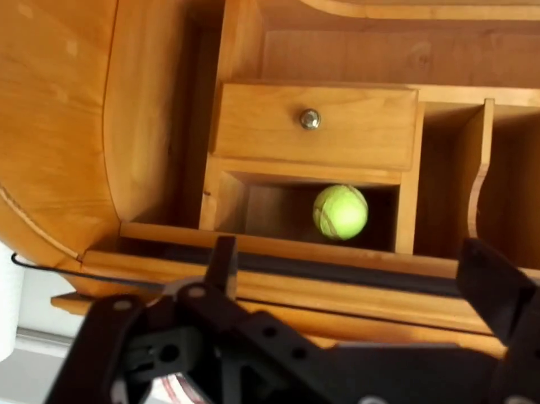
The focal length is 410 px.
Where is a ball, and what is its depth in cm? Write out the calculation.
Position in the image: (341, 212)
Edge pixels: (312, 209), (367, 216)
Apparent size = sqrt((367 - 312)**2 + (216 - 209)**2) = 55 px
Physical size ~ 6.2 cm
Depth = focal length * physical size / apparent size = 410 * 6.2 / 55 = 46.2 cm
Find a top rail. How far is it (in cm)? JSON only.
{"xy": [311, 252], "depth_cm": 44.2}
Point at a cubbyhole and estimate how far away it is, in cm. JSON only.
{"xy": [271, 212], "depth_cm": 58.3}
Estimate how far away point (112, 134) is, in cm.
43.8
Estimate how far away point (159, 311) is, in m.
0.114
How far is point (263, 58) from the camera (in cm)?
57.3
